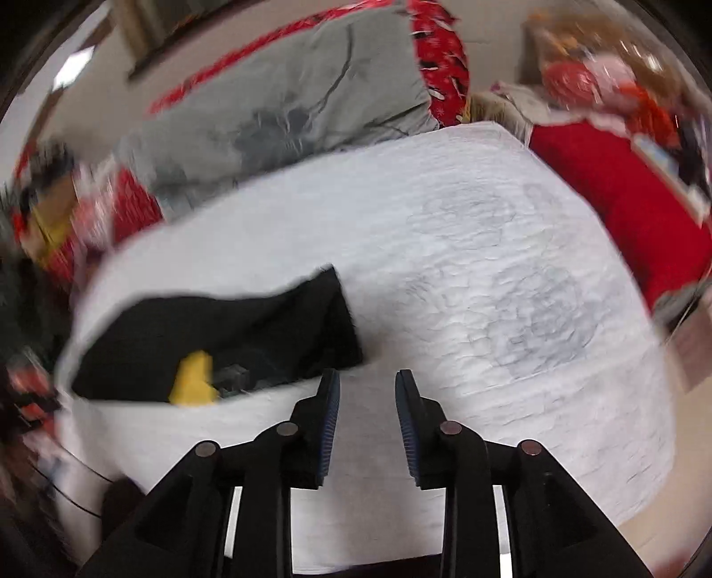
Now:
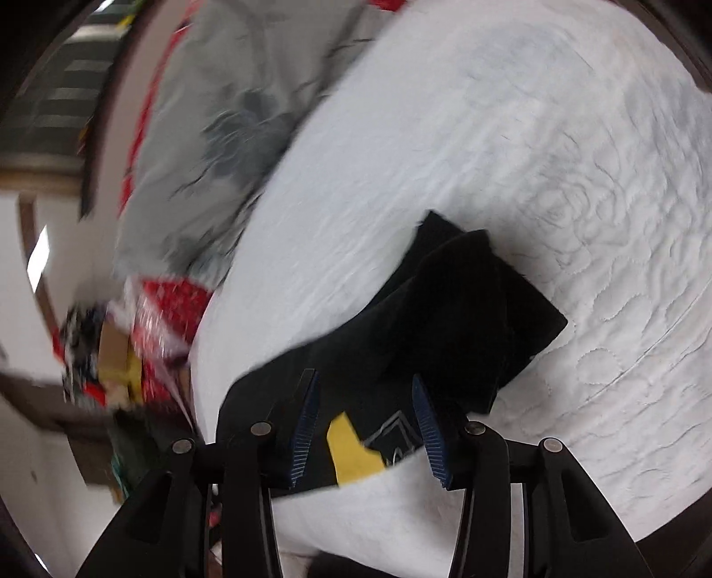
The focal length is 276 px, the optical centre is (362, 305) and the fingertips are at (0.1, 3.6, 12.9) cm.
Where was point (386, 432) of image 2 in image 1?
[224, 374]
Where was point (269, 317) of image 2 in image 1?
[192, 266]
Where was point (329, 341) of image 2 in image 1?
[226, 304]
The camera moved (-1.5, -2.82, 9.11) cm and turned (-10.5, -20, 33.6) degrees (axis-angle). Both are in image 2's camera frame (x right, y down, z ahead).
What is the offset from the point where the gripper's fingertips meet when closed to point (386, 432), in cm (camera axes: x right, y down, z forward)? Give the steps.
In image 1: (224, 374)
Lens distortion: too large to triangulate
Depth by eye ≈ 17.2 cm
Right of the camera ≈ 1.6 cm
Down from the camera ≈ 8.6 cm
Offset = (right, down, depth) − fingertips = (1.6, 8.6, 17.2) − (0.1, 3.6, 12.9) = (1.5, 5.0, 4.3) cm
Would closing now pinch that exact spot? no
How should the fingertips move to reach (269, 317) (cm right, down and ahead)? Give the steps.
In image 1: (192, 266)
Lens distortion: too large to triangulate
Depth by eye ≈ 30.7 cm
Right of the camera ≈ -10.8 cm
Down from the camera ≈ 1.4 cm
Offset = (right, down, depth) − fingertips = (-10.8, 1.4, 30.7) − (0.1, 3.6, 12.9) = (-10.9, -2.2, 17.8) cm
Would closing now pinch that exact spot? no
